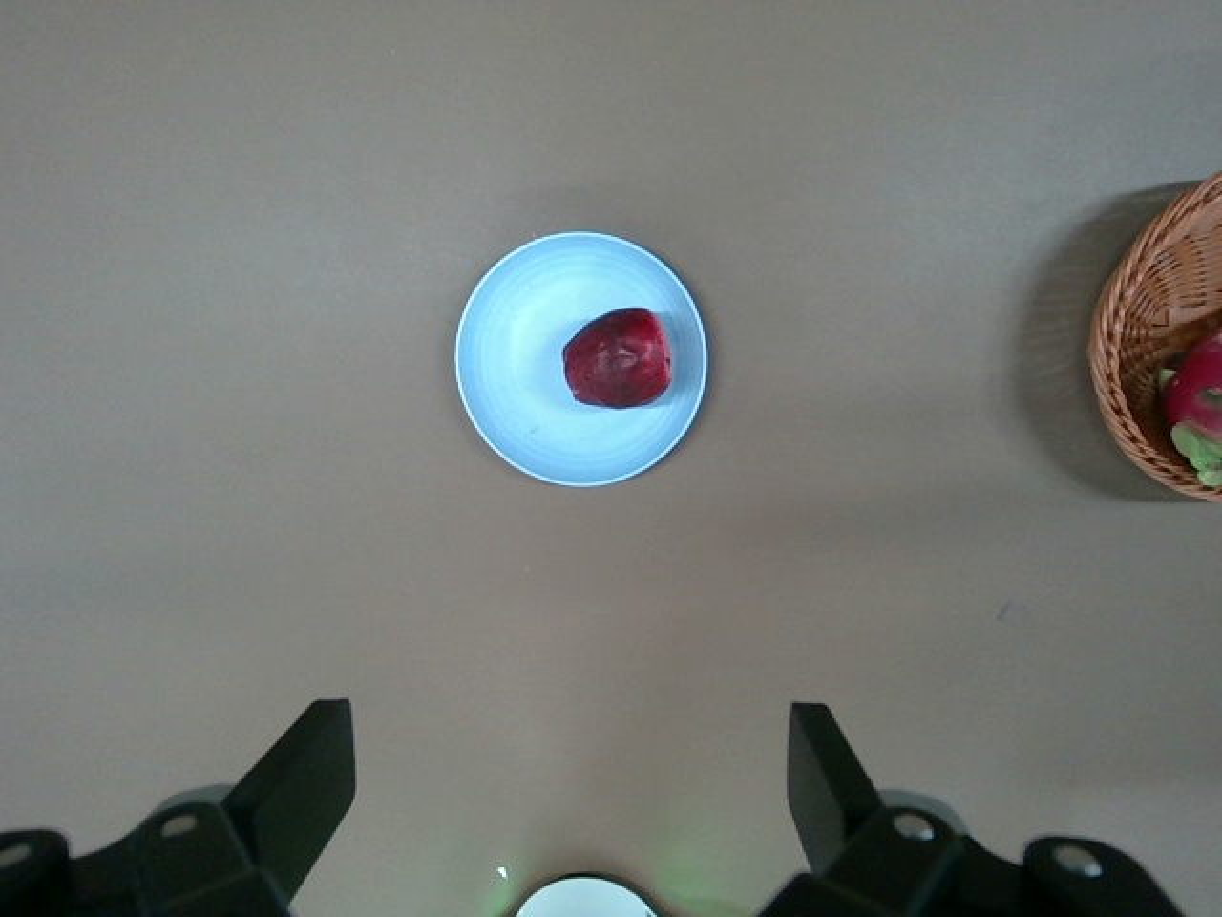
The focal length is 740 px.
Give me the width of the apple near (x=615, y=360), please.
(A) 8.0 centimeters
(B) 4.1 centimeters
(A)
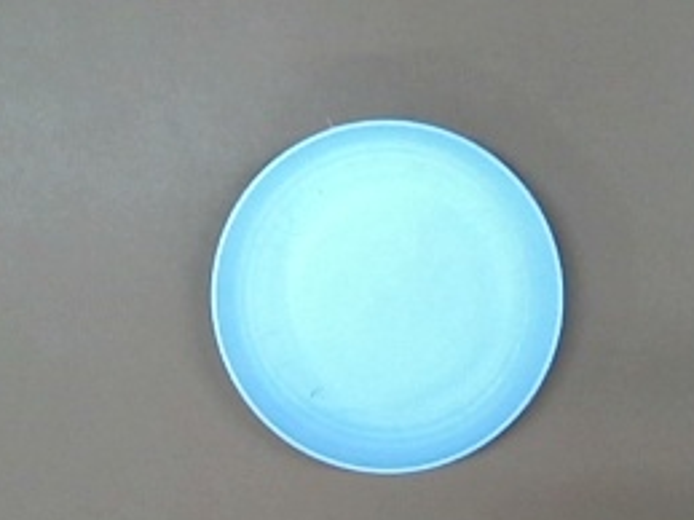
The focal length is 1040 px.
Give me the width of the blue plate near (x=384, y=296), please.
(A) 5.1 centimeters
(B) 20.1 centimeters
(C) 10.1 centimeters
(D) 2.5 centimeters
(B)
